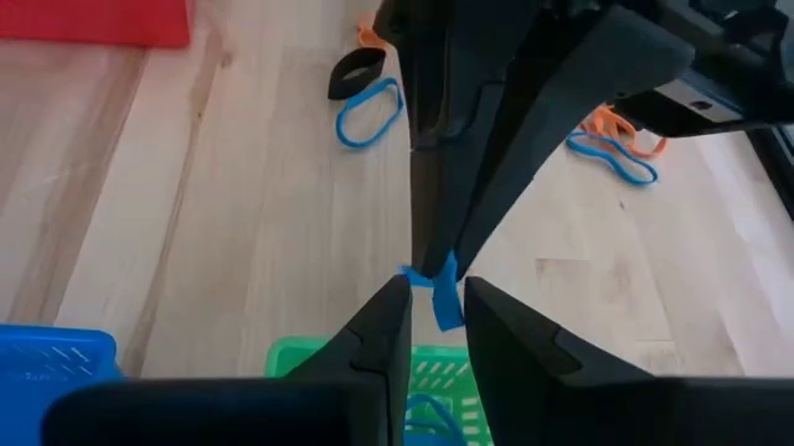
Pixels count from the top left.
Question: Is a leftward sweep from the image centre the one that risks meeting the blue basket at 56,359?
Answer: yes

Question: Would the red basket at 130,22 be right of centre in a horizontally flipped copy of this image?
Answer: yes

